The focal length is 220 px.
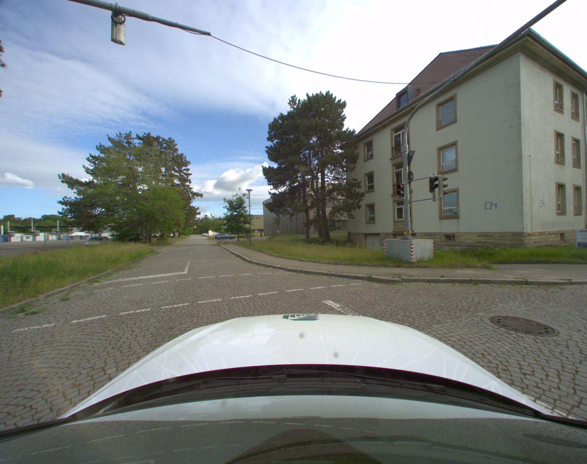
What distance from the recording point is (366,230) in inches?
982

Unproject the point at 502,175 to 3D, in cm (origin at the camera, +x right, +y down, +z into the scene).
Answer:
(1285, -341, 1380)

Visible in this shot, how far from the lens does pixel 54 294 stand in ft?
19.3

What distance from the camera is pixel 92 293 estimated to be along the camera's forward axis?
6091mm

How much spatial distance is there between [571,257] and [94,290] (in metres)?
18.0

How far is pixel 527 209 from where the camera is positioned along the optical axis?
13.1 metres

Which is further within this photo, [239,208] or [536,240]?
[239,208]

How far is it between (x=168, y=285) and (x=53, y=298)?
2708mm

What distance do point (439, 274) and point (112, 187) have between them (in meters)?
34.1

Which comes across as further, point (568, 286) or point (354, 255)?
point (354, 255)

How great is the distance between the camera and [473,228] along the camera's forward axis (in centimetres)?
1529

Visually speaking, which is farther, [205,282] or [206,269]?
[206,269]

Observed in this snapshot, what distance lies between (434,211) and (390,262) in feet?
38.4

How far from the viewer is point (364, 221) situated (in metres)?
25.3

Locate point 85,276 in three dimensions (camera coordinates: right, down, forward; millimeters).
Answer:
(-7623, 1633, 7911)

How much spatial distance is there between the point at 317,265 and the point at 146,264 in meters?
9.43

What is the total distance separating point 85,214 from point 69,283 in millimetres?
34209

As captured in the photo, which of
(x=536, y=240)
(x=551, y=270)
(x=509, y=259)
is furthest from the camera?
(x=536, y=240)

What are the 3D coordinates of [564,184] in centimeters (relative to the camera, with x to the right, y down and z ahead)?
(1868, -320, 1535)

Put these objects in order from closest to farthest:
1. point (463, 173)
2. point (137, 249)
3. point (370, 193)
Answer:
point (463, 173), point (137, 249), point (370, 193)

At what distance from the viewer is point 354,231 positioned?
26.9 m

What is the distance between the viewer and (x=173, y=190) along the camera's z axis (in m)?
34.8

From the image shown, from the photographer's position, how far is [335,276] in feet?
26.7
